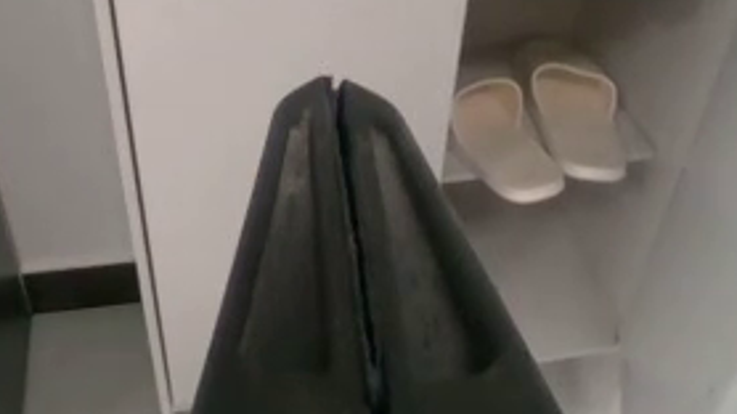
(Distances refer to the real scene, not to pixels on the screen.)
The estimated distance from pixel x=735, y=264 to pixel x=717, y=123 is 11.3 centimeters.
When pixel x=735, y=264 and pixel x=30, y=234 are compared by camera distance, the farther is pixel x=30, y=234.
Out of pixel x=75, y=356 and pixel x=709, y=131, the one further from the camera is pixel x=75, y=356.
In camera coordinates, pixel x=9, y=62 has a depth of 83.0 centimeters.
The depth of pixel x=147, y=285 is 70.2 centimeters.
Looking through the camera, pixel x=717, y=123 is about 72.7 centimeters away.
